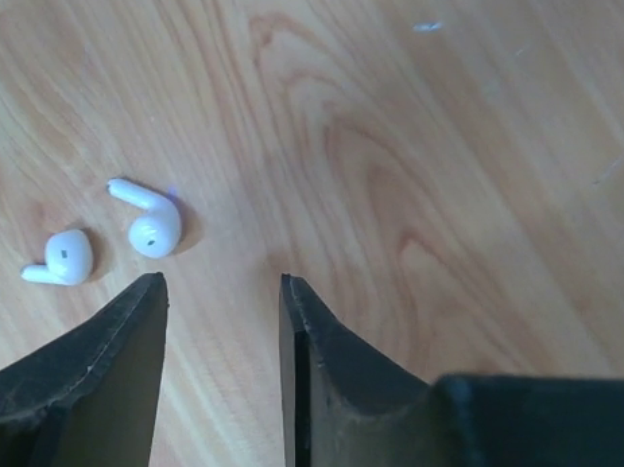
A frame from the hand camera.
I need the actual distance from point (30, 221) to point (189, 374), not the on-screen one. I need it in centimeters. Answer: It comes to 8.0 centimeters.
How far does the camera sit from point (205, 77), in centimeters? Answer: 17.5 centimeters from the camera.
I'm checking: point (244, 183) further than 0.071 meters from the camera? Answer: Yes
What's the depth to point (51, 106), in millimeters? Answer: Looks like 189 millimeters.
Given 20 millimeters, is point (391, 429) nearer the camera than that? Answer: No
